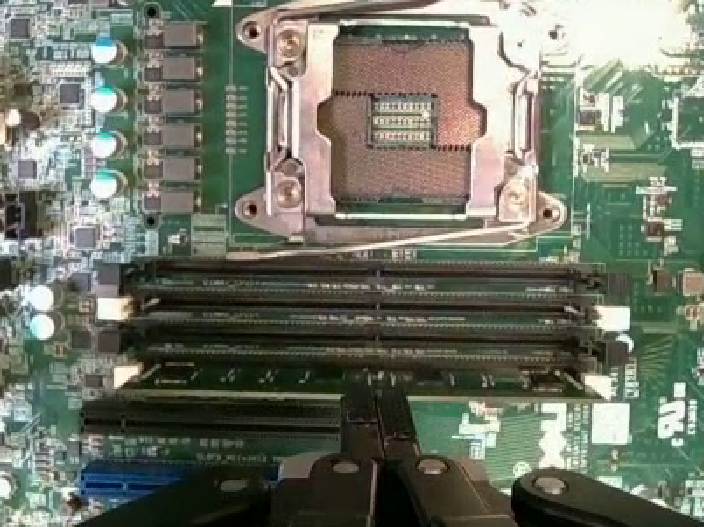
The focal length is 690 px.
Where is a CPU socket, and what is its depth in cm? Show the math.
Position in the image: (398, 119)
Opposite edges: (267, 133), (536, 109)
Size in the image = sqrt((536 - 267)^2 + (133 - 109)^2) = 270 px
Physical size ≈ 8.2 cm
Depth = focal length * physical size / size in the image = 690 * 8.2 / 270 = 21.0 cm
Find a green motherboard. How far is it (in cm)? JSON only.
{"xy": [676, 186], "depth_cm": 21.2}
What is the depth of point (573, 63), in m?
0.211
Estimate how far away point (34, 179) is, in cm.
22.2
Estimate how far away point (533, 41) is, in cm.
20.9
